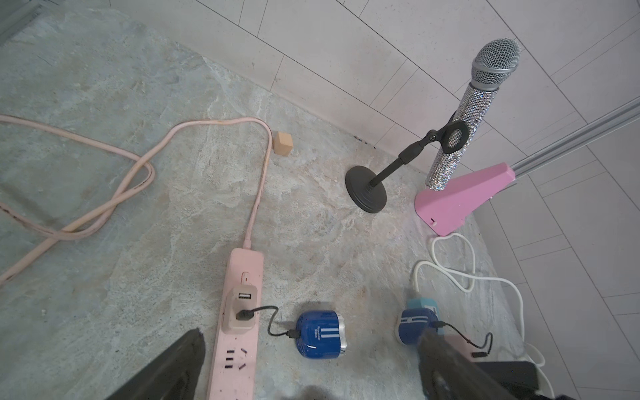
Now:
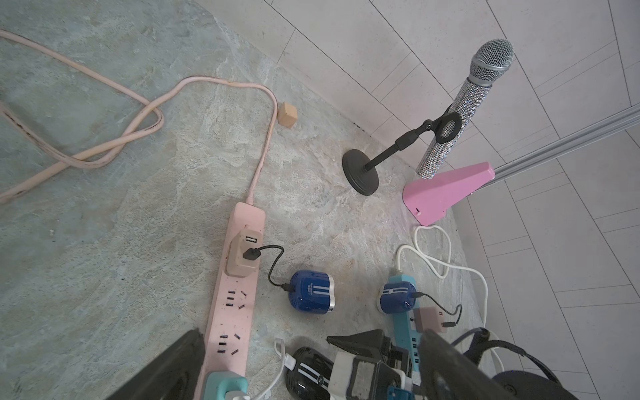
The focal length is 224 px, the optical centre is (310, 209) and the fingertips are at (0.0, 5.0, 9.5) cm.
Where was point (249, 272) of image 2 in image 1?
[246, 331]
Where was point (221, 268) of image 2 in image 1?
[219, 324]
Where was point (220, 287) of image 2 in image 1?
[218, 348]
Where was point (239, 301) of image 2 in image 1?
[239, 360]
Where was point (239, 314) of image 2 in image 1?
[240, 375]
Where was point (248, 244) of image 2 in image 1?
[241, 304]
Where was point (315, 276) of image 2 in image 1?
[322, 317]
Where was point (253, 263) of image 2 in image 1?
[247, 323]
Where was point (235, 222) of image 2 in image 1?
[231, 272]
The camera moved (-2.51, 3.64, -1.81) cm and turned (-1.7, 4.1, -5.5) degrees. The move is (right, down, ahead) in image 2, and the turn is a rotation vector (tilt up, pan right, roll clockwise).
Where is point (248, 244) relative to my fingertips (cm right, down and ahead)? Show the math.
Same point in image 1: (241, 304)
Lens distortion: small, but non-square pixels can throw off triangulation
Depth ≈ 24.1 cm
Right of the camera ≈ -6.7 cm
Down from the camera ≈ 3.5 cm
Offset = (right, down, depth) − fingertips = (-6.7, 3.5, 24.1) − (0.0, 5.0, 9.5) = (-6.7, -1.5, 14.6) cm
Between the fingers? no
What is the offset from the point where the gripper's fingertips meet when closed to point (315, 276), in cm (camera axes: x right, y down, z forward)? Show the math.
Same point in image 1: (322, 317)
Lens distortion: small, but non-square pixels can throw off triangulation
Depth ≈ 33.1 cm
Right of the camera ≈ 0.6 cm
Down from the camera ≈ 9.3 cm
Offset = (right, down, depth) − fingertips = (0.6, 9.3, 33.1) − (0.0, 5.0, 9.5) = (0.6, 4.3, 23.6) cm
Between the fingers? no
